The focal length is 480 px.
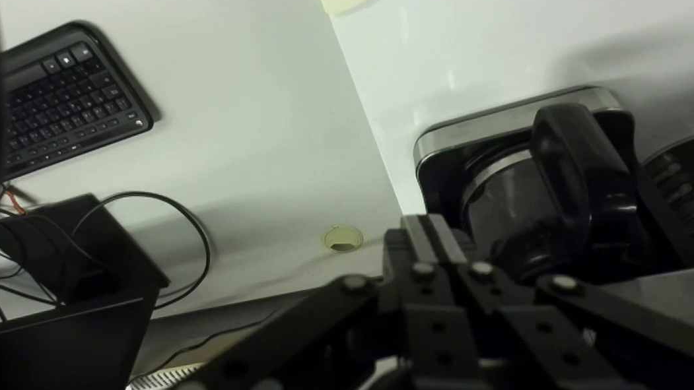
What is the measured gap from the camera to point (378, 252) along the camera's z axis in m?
0.87

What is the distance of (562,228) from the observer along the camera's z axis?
1.235ft

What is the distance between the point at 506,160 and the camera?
451 mm

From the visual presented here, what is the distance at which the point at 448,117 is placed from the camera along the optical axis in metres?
0.52

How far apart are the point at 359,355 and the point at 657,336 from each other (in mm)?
66

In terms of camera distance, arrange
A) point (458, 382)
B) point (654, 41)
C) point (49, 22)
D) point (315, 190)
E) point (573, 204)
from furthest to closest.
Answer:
point (315, 190), point (49, 22), point (654, 41), point (573, 204), point (458, 382)

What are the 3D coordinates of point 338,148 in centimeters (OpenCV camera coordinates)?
(-1.3, -7.0, 72.1)

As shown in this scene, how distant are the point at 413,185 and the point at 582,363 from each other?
493 millimetres

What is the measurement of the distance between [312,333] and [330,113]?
597 mm

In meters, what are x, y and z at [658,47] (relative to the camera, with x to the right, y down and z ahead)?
(0.286, -0.136, 0.453)

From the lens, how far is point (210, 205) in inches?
31.78

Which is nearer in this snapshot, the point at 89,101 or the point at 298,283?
the point at 89,101

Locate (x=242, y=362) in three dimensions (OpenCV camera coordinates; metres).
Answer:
(-0.020, 0.033, 0.094)

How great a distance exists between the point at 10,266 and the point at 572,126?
100.4 centimetres

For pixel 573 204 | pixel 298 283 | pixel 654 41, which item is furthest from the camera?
pixel 298 283

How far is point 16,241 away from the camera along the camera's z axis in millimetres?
859

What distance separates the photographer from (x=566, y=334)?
0.318ft

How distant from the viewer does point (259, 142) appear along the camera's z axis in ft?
2.35

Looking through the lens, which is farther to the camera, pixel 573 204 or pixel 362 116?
pixel 362 116

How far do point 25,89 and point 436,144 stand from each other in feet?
1.84

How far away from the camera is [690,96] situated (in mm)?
489

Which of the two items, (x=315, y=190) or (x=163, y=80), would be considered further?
(x=315, y=190)

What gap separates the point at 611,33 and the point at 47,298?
3.545ft
